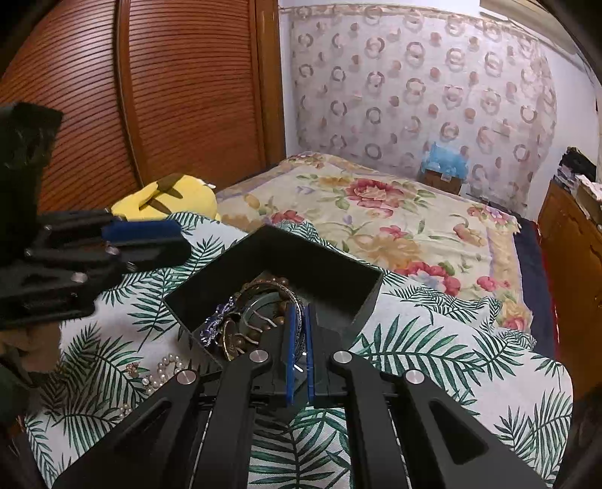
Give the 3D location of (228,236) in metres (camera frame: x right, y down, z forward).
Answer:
(-0.098, -0.024, 0.310)

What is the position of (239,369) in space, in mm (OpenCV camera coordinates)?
(-20, 39, 70)

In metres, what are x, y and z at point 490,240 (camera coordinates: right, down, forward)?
(0.783, -0.053, 0.717)

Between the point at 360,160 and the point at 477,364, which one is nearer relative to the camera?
the point at 477,364

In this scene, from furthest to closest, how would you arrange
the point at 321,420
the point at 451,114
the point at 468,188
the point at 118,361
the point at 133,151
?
the point at 468,188 → the point at 451,114 → the point at 133,151 → the point at 118,361 → the point at 321,420

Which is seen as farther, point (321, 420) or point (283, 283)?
point (283, 283)

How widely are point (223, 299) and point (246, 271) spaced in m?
0.04

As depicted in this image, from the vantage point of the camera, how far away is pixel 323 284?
8.20 inches

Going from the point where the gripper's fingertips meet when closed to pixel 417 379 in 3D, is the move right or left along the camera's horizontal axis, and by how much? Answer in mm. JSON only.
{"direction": "right", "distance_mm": 38}

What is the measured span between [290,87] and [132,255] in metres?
2.27

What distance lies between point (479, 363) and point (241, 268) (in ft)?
0.82

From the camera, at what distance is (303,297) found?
22.4cm

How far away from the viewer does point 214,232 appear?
321 mm

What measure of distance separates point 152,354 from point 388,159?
6.627 ft

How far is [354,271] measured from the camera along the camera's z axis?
182mm

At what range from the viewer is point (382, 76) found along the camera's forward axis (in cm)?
133.4

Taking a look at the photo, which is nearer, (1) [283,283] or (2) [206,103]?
(1) [283,283]

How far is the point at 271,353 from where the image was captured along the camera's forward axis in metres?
0.09

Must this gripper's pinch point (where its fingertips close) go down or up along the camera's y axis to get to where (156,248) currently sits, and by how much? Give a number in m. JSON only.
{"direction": "up", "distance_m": 0.040}

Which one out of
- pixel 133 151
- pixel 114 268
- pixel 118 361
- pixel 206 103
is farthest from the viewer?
pixel 206 103

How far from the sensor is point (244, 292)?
0.22 meters

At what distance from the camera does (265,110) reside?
1103 mm

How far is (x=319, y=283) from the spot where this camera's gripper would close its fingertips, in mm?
84

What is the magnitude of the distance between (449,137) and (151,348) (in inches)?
79.86

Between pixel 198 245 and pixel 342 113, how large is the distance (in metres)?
1.92

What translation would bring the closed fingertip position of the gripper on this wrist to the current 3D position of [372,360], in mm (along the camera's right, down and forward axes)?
(59, 52, 42)

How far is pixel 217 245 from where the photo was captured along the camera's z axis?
299 millimetres
